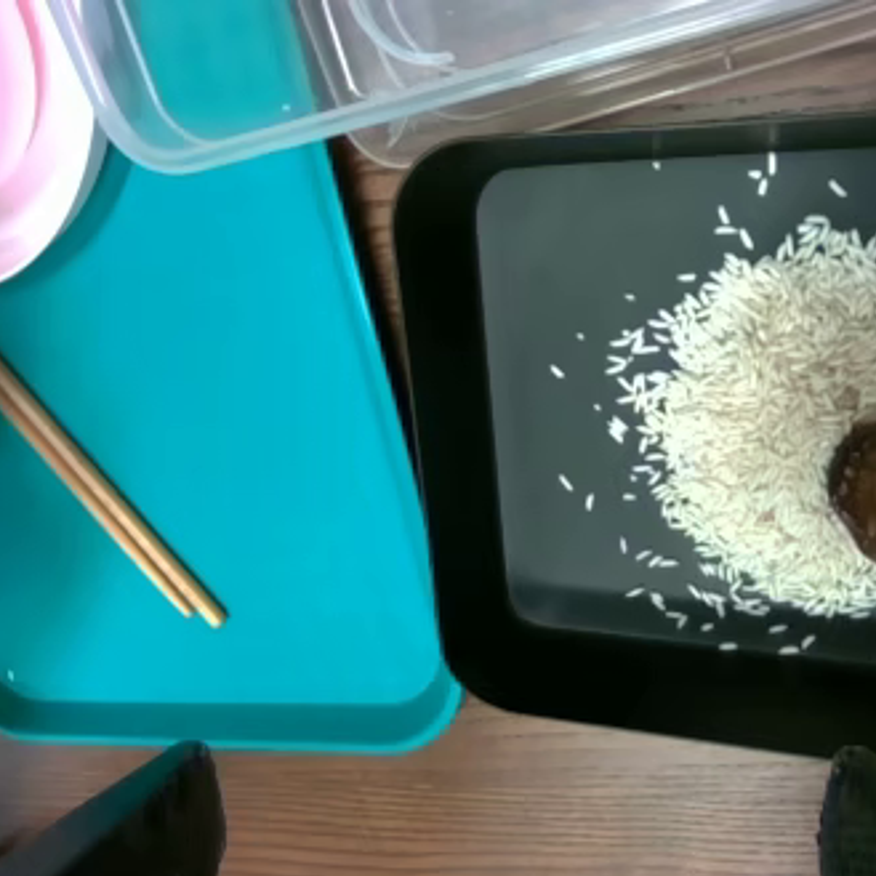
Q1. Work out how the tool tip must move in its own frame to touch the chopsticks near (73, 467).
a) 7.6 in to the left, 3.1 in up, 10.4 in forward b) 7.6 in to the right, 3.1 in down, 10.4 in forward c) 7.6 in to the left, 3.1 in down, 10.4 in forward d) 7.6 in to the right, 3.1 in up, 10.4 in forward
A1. c) 7.6 in to the left, 3.1 in down, 10.4 in forward

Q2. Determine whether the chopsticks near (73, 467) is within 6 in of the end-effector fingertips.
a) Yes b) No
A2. b) No

